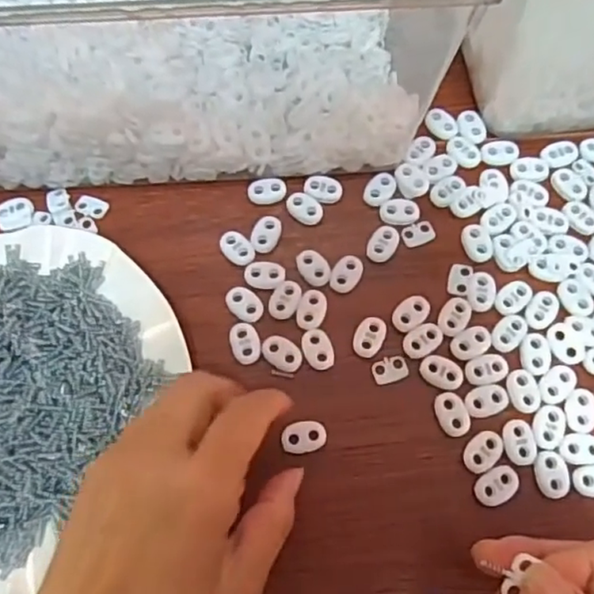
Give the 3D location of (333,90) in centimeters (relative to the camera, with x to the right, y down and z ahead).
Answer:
(2.1, -12.3, 35.4)

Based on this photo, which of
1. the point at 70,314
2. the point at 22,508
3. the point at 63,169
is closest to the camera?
the point at 22,508

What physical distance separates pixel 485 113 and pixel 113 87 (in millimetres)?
219

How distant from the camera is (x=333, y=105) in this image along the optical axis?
0.351 m

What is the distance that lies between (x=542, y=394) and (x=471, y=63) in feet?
0.690

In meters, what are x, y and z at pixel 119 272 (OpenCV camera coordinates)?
(-0.094, -0.013, 0.316)

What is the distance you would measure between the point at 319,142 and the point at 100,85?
0.410 ft

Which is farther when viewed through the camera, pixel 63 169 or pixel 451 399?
pixel 63 169

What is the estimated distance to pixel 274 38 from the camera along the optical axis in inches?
15.03

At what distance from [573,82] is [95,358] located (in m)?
0.319

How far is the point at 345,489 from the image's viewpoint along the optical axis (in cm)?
30.1

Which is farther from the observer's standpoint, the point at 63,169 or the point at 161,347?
the point at 63,169

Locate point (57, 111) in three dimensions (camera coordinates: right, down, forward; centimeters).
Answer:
(-12.5, -9.7, 31.2)

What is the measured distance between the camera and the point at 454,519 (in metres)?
0.293

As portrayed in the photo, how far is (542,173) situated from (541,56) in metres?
0.070

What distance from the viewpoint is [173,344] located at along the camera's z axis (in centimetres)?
30.2

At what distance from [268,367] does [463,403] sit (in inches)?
4.08

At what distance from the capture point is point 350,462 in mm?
305

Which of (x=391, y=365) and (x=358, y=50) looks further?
(x=358, y=50)

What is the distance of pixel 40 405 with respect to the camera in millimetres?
299

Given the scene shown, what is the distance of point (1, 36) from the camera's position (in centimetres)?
36.3

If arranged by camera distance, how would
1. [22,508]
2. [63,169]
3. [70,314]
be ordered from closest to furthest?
[22,508] → [70,314] → [63,169]

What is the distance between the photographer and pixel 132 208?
0.354 metres
